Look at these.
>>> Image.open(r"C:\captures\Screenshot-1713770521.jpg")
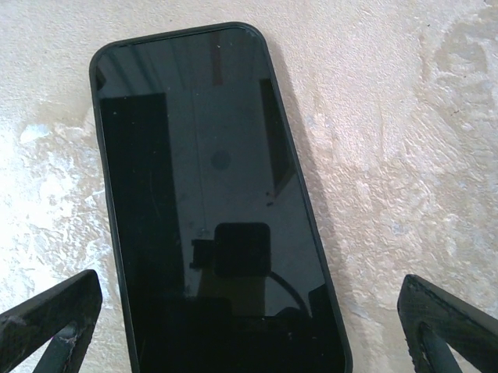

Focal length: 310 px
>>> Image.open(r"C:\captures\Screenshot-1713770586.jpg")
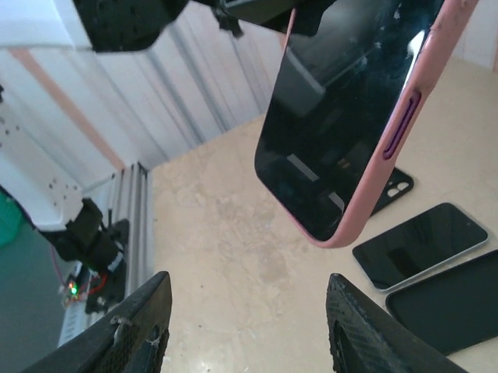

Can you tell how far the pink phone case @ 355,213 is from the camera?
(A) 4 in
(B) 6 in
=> A
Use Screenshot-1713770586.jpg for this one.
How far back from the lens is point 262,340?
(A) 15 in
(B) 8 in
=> A
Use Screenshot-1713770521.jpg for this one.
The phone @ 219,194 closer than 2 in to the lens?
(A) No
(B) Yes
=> A
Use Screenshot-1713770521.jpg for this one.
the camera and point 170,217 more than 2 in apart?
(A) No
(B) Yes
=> B
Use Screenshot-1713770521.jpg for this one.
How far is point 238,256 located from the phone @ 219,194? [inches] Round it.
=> 1 in
